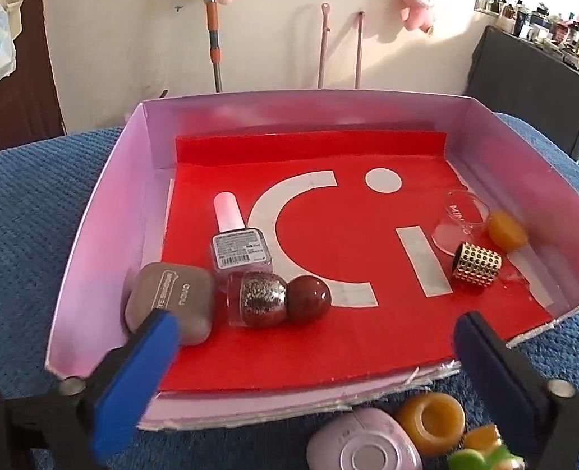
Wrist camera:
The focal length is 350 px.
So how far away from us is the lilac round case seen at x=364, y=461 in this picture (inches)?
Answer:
4.9 inches
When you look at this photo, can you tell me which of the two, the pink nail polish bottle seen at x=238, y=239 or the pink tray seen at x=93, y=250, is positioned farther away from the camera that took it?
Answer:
The pink nail polish bottle
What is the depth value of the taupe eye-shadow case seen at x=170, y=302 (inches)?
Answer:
7.0 inches
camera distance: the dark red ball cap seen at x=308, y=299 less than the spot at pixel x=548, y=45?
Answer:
Yes
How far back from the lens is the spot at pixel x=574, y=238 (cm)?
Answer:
19.6 centimetres
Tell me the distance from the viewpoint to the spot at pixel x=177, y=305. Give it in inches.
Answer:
7.0 inches
